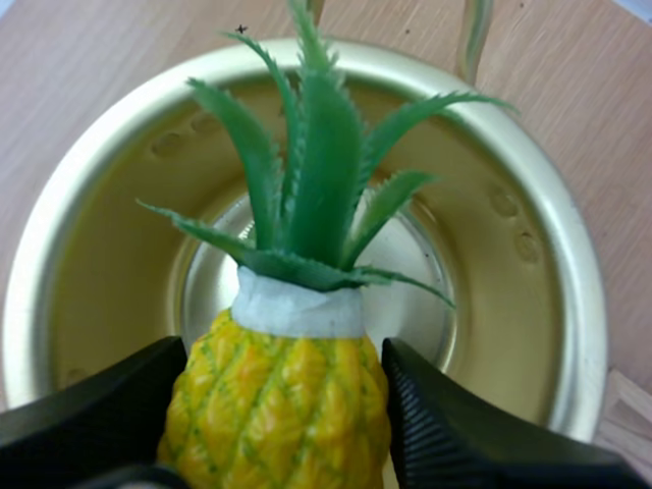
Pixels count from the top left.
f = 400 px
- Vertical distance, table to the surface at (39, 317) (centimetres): 7.6
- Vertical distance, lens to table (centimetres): 19.7
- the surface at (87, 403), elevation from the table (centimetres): 12.0
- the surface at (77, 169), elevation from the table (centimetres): 7.6
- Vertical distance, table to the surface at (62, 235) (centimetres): 7.5
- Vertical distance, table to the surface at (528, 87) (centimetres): 0.0
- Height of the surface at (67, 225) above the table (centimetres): 7.5
